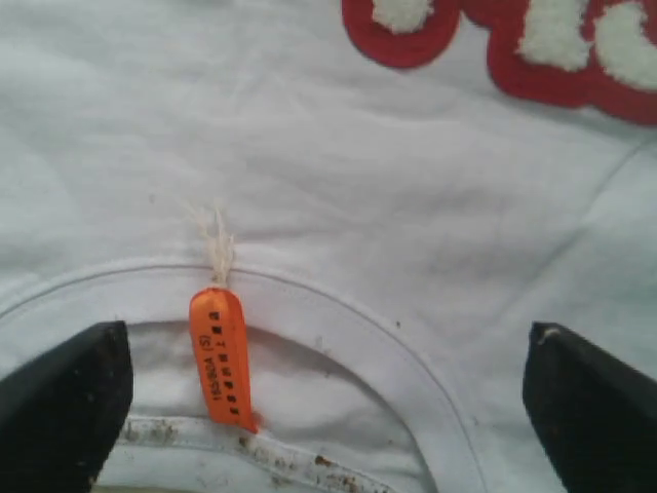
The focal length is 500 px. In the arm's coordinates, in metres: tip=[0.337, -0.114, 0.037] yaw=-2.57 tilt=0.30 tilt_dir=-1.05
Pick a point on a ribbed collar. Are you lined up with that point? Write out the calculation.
Ribbed collar: pixel (329, 313)
Where the gripper would land: (329, 310)
Error right in the image ≈ -0.001 m
Error up in the image ≈ -0.001 m
Image right, in the arm's axes = (cos(yaw), sin(yaw)) = (cos(-2.57), sin(-2.57)) = (-0.841, -0.541)
Image up, in the arm's axes = (-sin(yaw), cos(yaw)) = (0.541, -0.841)
Move = error right × image right + error up × image up = -0.001 × (-0.841, -0.541) + (-0.001) × (0.541, -0.841) = (0.000, 0.001) m
Goal = tip + move = (0.337, -0.114) + (0.000, 0.001) = (0.337, -0.113) m
Length of the move = √(0.000² + 0.001²) = 0.001 m
Lined up (within 0.02 m)? 0.001 < 0.02, so yes
